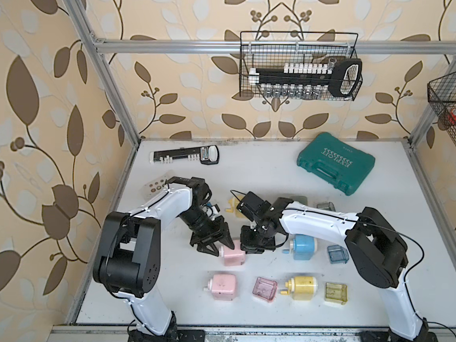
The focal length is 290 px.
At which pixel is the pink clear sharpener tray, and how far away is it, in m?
(262, 287), 0.854 m
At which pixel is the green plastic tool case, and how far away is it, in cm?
(346, 166), 107.2 cm
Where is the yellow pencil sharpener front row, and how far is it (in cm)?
(302, 287), 77.6 cm
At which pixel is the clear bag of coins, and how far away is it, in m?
(150, 188), 1.037 m
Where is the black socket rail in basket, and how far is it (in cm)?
(342, 77), 85.5 cm
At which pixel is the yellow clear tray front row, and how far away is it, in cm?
(335, 291), 84.8 cm
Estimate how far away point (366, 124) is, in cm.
120.5
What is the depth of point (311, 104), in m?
1.132
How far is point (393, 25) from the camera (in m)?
0.893
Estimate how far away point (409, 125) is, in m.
1.204
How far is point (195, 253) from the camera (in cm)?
80.8
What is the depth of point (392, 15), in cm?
87.3
